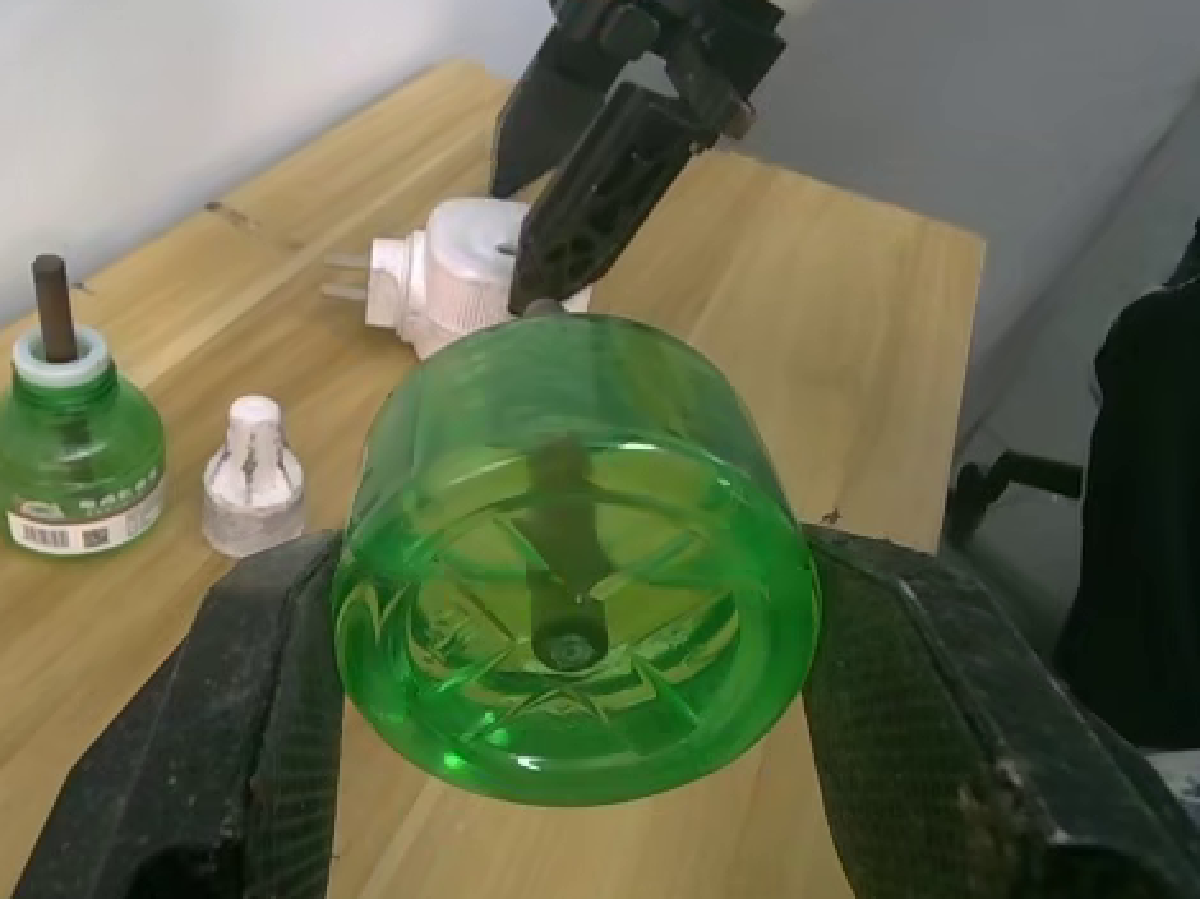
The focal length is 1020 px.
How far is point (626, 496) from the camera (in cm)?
8.5
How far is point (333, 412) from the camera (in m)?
0.317
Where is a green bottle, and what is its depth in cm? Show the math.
Position in the image: (578, 596)
Endpoints: (343, 559), (810, 559)
Span in pixels = 810 - 343 = 467 px
Actual span ≈ 4.0 cm
Distance = focal length × actual span / span in pixels = 1020 × 4.0 / 467 = 8.7 cm
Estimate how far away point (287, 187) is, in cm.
41.9
